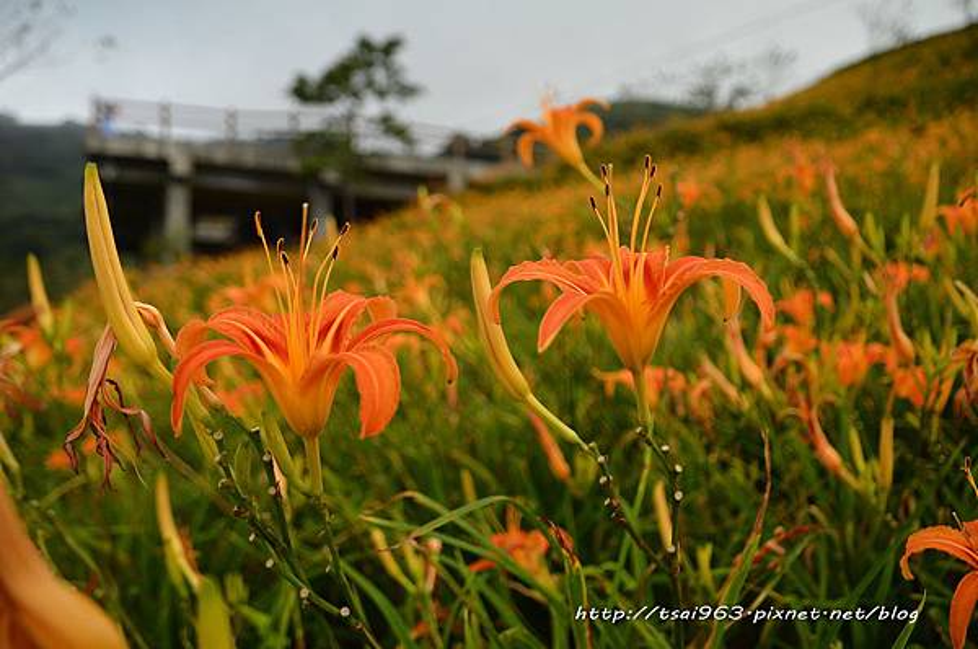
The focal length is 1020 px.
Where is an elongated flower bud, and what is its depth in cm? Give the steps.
Location: (114, 278)
Opposite edges: (85, 165), (145, 367)
Span in pixels = √((145 - 85)² + (367 - 165)²) = 211 px
True span ≈ 7.8 cm
Distance from the camera = focal length × true span / span in pixels = 1020 × 7.8 / 211 = 37.7 cm
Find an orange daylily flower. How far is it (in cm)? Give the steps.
Location: (307, 346)
Opposite edges: (180, 339), (450, 353)
Span in pixels = √((450 - 180)² + (353 - 339)²) = 270 px
True span ≈ 10.5 cm
Distance from the camera = focal length × true span / span in pixels = 1020 × 10.5 / 270 = 39.7 cm
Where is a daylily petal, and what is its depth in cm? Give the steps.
Location: (716, 269)
Opposite edges: (667, 274), (770, 294)
Span in pixels = √((770 - 667)² + (294 - 274)²) = 105 px
True span ≈ 4.0 cm
Distance from the camera = focal length × true span / span in pixels = 1020 × 4.0 / 105 = 38.9 cm
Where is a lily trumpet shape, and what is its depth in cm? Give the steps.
Location: (626, 284)
Opposite edges: (493, 291), (757, 278)
Span in pixels = √((757 - 493)² + (291 - 278)²) = 264 px
True span ≈ 10.8 cm
Distance from the camera = focal length × true span / span in pixels = 1020 × 10.8 / 264 = 41.7 cm
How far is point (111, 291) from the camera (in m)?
0.373
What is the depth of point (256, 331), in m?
0.397
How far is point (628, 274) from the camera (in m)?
0.421
